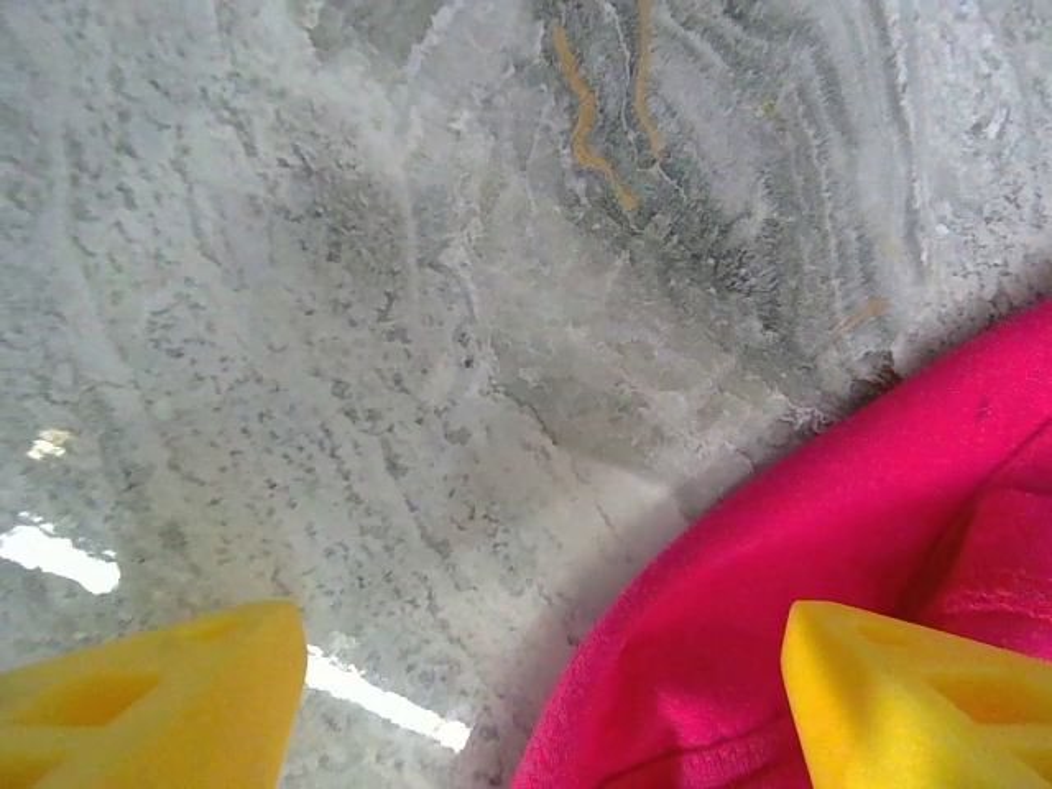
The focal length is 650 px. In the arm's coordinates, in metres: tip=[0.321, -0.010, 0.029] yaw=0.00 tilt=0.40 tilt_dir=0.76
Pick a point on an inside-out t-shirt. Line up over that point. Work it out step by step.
Inside-out t-shirt: at (771, 561)
Going straight down, the gripper lands at: (514, 588)
Offset right in the picture ~ 0.045 m
Offset up in the picture ~ 0.002 m
Picture right, in the arm's axes = (cos(yaw), sin(yaw)) = (cos(0.00), sin(0.00)) = (1.000, 0.000)
Picture up, in the arm's axes = (-sin(yaw), cos(yaw)) = (0.000, 1.000)
Move = offset right * picture right + offset up * picture up = 0.045 * (1.000, 0.000) + 0.002 * (0.000, 1.000) = (0.045, 0.002) m
Goal = tip + move = (0.321, -0.010) + (0.045, 0.002) = (0.366, -0.008) m
Length of the move = sqrt(0.045**2 + 0.002**2) = 0.045 m
Lined up already (within 0.02 m)? 0.045 >= 0.02, so no
